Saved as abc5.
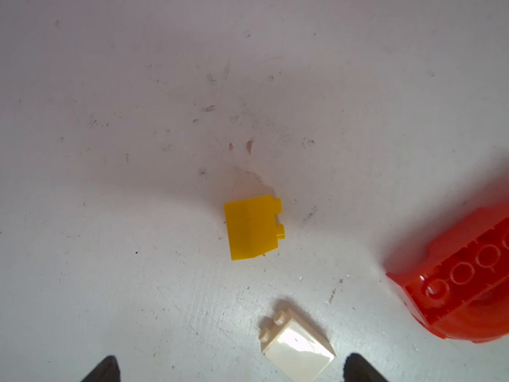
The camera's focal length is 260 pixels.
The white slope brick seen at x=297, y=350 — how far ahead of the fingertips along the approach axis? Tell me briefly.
Looks like 5.7 cm.
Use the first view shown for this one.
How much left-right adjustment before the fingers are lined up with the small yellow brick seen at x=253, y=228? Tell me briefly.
It comes to 1.5 cm to the right.
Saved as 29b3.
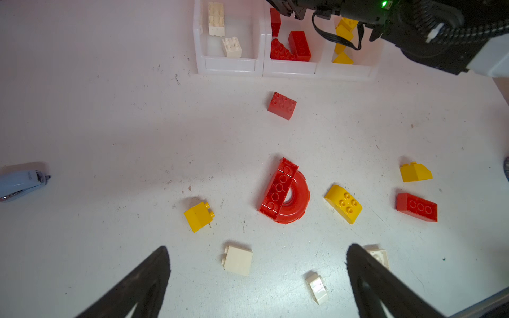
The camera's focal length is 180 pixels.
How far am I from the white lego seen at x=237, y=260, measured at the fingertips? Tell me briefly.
I estimate 19.8 cm.
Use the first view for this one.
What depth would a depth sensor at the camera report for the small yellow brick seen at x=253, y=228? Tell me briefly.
Roughly 15.0 cm.
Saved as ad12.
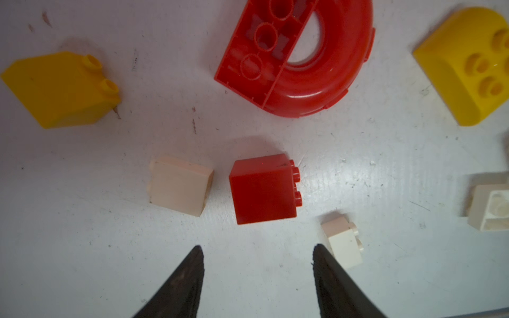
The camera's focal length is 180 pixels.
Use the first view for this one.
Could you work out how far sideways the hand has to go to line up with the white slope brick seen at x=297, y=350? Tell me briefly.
Around 4.6 cm to the right.
